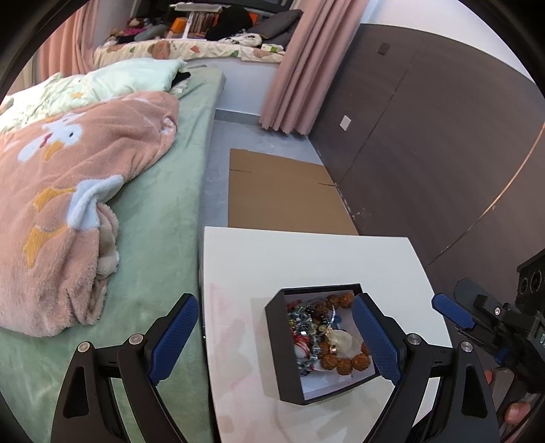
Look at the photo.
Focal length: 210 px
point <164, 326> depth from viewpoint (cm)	7.5
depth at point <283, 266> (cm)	28.5
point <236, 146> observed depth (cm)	126.5
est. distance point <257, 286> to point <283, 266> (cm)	4.9
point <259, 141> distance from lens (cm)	138.9
